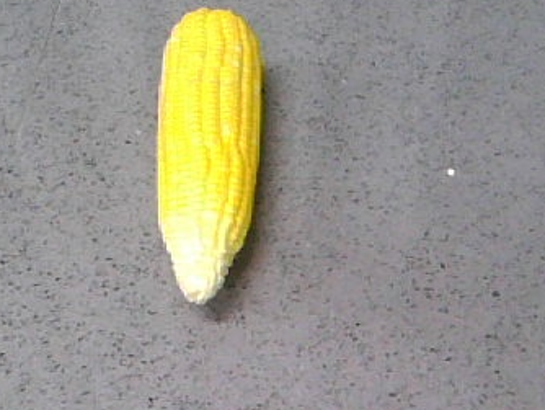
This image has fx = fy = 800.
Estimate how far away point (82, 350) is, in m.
0.341
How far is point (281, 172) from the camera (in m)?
0.410
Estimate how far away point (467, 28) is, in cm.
48.7
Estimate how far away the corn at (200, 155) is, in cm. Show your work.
Actual span ≈ 4.6 cm
Edge pixels: (159, 154), (258, 157)
Span in the image = √((258 − 159)² + (157 − 154)²) = 99 px
Distance = focal length × actual span ÷ span in the image = 800 × 4.6 ÷ 99 = 37.2 cm
